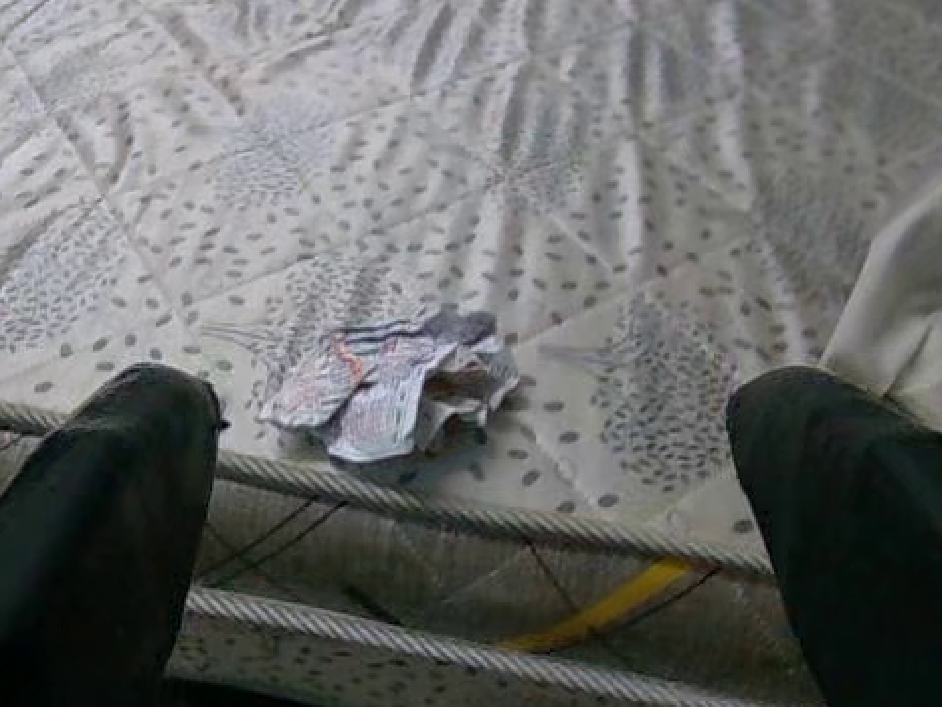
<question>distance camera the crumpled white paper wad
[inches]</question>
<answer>12.6 inches</answer>
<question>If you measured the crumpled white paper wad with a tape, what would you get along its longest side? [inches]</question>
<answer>4.2 inches</answer>
